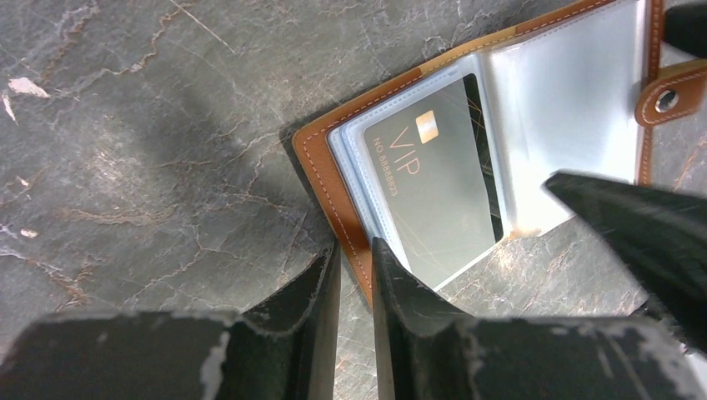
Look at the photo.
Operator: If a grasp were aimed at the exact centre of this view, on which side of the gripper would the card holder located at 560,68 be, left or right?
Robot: right
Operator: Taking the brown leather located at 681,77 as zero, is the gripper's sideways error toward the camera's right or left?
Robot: left
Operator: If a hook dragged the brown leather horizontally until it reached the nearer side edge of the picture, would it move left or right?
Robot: right
